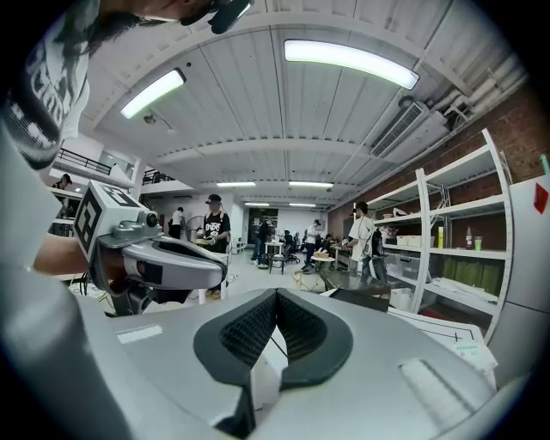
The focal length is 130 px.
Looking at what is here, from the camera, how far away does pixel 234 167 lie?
11.334 ft

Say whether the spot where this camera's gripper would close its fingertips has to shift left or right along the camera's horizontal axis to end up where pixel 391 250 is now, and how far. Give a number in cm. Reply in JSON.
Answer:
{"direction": "right", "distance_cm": 200.2}

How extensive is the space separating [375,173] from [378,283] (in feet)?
10.732

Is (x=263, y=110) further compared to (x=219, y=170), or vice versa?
(x=219, y=170)

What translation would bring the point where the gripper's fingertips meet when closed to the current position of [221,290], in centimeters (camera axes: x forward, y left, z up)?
(160.1, 77.7, -92.2)

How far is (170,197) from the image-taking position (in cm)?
475.6

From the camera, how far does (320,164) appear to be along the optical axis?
307.3 cm

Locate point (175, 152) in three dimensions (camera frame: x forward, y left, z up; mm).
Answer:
(2539, 2469, 1774)

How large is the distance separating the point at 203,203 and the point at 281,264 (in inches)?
149.42

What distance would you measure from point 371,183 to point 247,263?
4.524 metres

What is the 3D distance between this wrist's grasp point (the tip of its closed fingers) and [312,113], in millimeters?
2354

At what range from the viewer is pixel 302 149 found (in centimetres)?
226.4

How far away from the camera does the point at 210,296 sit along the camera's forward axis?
1.815 meters

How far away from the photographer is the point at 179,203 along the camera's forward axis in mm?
4728

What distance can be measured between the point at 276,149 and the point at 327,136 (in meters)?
1.009

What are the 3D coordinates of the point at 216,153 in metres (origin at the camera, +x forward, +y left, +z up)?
(2.455, 1.239, 1.506)

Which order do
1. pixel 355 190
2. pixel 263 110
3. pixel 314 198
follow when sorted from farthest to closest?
pixel 314 198 > pixel 355 190 > pixel 263 110

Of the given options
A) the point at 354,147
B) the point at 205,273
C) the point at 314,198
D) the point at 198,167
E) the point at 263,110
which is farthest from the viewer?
the point at 314,198

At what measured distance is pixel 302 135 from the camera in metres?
2.115

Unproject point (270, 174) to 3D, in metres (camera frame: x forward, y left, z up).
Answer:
(3.900, 0.142, 1.518)

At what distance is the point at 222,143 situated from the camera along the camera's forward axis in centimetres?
235.7

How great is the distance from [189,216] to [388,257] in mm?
6103

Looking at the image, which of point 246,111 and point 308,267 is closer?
point 246,111

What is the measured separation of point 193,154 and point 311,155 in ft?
8.875

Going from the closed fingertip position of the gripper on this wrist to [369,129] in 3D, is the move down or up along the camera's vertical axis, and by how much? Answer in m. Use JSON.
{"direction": "up", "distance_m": 1.665}

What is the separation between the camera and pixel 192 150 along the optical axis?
2487 millimetres
